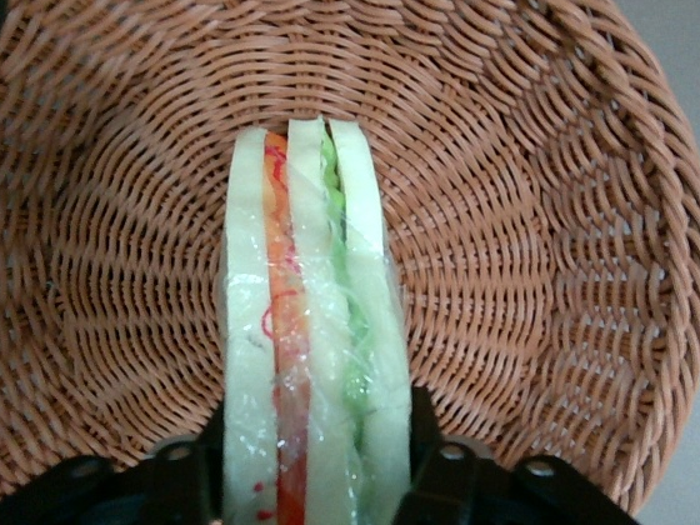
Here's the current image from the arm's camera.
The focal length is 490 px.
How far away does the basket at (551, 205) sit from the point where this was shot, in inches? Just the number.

7.8

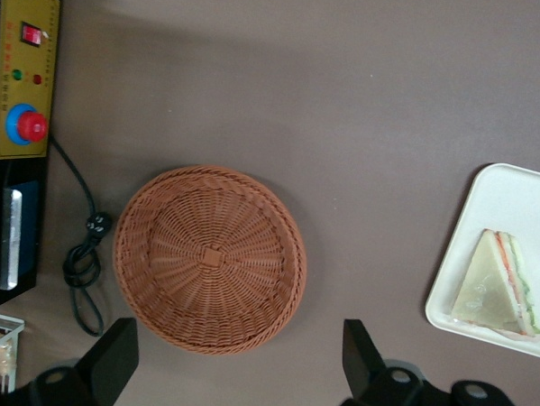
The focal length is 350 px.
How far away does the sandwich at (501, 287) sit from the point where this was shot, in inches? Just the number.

20.2

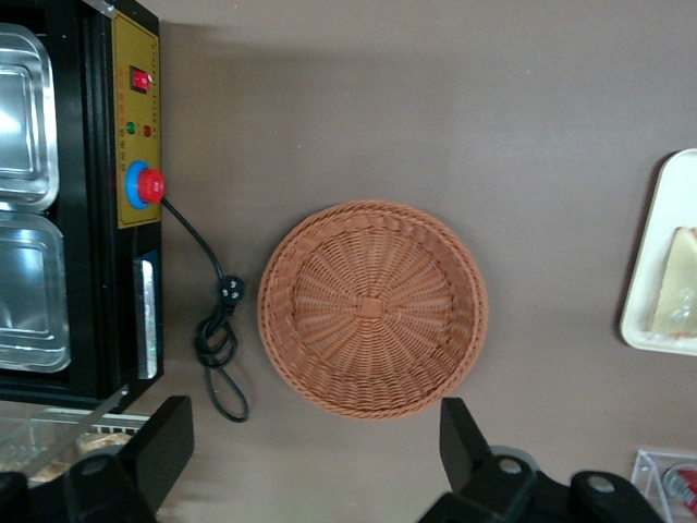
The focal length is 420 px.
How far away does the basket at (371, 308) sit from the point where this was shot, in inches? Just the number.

22.7

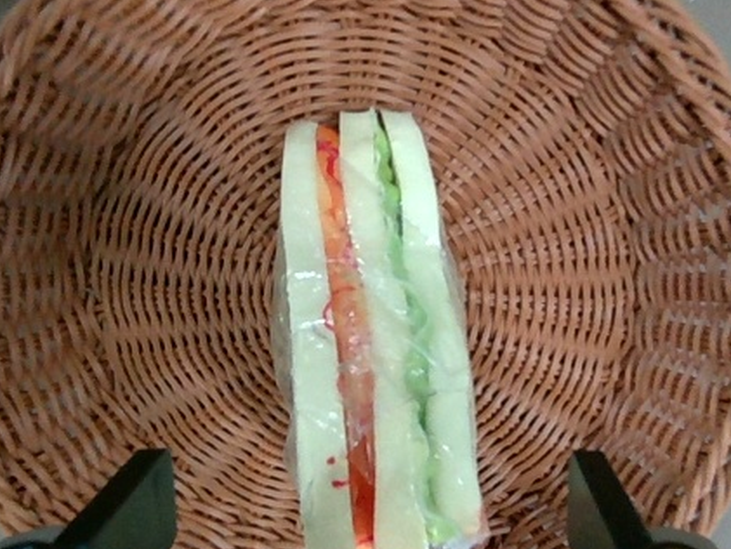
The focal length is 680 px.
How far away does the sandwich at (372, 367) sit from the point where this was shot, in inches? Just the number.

7.1

